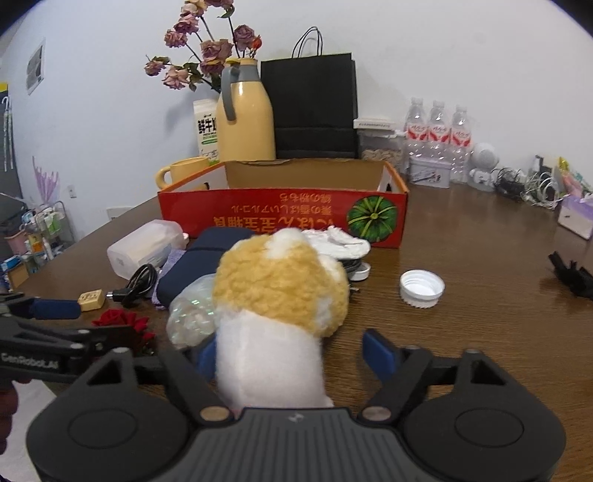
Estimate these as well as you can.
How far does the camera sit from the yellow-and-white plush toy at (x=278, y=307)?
Around 0.117 m.
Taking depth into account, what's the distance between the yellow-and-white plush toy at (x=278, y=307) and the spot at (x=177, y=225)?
Straight line: 0.250 m.
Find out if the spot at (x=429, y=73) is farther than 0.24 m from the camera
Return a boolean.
true
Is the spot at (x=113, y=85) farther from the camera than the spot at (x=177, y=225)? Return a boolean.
true
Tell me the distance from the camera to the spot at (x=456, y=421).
Roughly 0.048 m from the viewpoint.
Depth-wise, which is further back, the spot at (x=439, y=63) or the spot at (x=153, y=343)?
It would be the spot at (x=439, y=63).
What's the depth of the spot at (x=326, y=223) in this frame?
Its depth is about 0.317 m.
